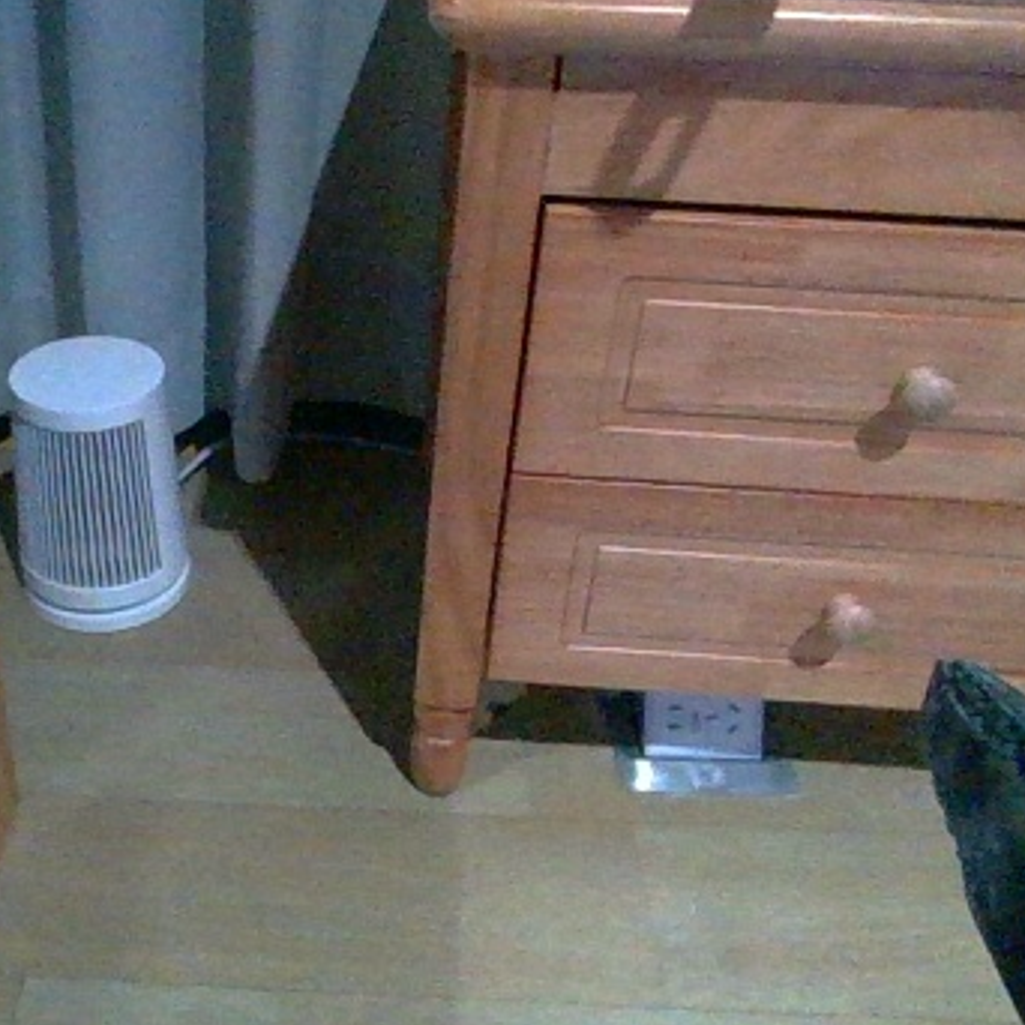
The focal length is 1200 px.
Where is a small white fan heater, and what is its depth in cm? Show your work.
Location: (97, 481)
Endpoints: (93, 336), (107, 629)
Size in the image = √((107 − 93)² + (629 − 336)²) = 293 px
Actual size ≈ 22.4 cm
Distance from the camera = focal length × actual size / size in the image = 1200 × 22.4 / 293 = 91.7 cm
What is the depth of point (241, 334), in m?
0.996
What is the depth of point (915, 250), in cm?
55.0
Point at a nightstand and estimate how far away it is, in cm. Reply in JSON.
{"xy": [882, 247], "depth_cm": 55.1}
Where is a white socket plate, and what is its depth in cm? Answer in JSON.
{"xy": [702, 729], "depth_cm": 83.1}
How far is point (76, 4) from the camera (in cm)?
85.1
